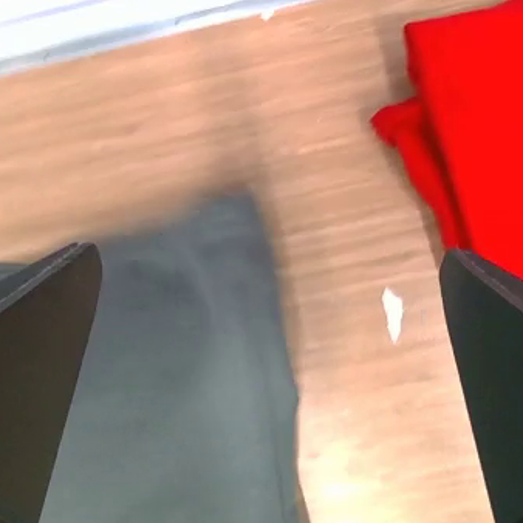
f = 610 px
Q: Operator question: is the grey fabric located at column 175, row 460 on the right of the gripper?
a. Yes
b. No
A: b
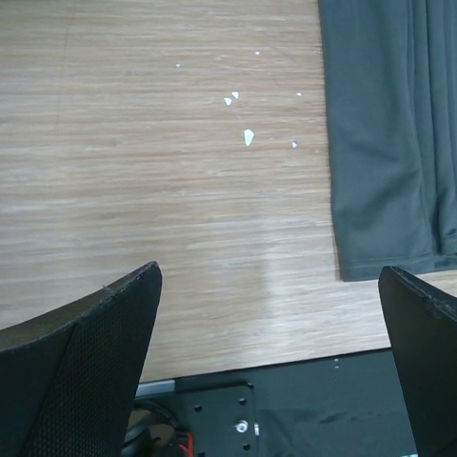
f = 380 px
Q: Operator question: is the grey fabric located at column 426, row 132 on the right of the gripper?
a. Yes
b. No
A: a
